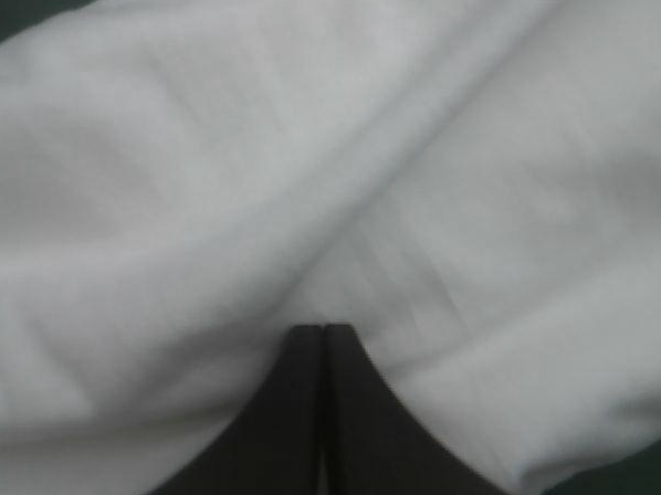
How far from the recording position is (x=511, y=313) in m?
0.13

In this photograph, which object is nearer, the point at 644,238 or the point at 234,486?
the point at 234,486

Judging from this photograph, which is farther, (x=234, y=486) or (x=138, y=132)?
(x=138, y=132)

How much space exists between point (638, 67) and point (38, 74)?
0.14 metres

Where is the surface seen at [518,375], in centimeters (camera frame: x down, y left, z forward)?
(2.8, -4.2, 12.5)

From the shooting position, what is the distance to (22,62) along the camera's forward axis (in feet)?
0.37

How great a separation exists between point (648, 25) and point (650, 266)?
0.191 feet

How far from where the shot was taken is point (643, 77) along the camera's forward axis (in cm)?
13.1

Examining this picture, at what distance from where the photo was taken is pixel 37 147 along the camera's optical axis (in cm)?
11.0

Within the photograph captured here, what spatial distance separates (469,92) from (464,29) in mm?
14

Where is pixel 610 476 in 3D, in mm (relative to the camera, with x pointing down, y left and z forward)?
(54, -66, 134)

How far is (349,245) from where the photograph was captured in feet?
0.40

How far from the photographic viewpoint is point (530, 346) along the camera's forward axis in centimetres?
12.6

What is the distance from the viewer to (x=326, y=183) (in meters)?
0.12

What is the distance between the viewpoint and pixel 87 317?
0.363ft

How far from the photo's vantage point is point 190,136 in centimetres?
11.7

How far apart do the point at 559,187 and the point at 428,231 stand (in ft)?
0.11

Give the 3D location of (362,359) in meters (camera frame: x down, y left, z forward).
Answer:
(0.020, -0.006, 0.100)

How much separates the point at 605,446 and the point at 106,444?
0.357 ft
